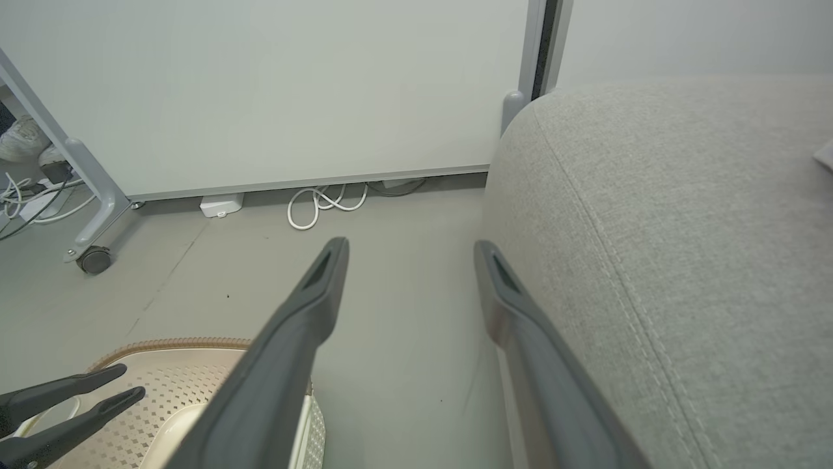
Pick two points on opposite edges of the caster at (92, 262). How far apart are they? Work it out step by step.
Actual size ≈ 6.6 cm
Opposite edges: (84, 271), (107, 248)
Apparent size = sqrt((107 - 84)^2 + (271 - 248)^2) = 33 px
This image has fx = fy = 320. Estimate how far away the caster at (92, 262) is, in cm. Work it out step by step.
Depth = focal length * actual size / apparent size = 320 * 6.6 / 33 = 64.0 cm
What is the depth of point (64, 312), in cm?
61.8
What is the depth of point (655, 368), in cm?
14.2
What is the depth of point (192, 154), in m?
0.69
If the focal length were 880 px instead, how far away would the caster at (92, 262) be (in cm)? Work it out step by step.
Depth = focal length * actual size / apparent size = 880 * 6.6 / 33 = 176.0 cm
